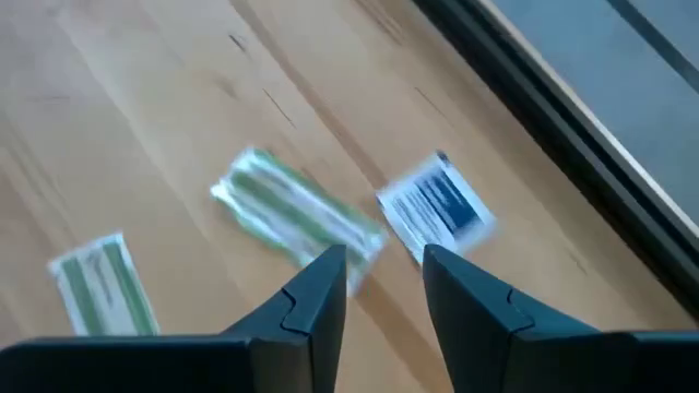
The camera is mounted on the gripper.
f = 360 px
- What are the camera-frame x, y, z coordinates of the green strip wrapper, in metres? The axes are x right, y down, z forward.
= (-0.032, 0.009, 0.187)
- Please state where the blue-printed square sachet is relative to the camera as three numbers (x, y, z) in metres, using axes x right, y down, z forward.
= (0.043, 0.006, 0.194)
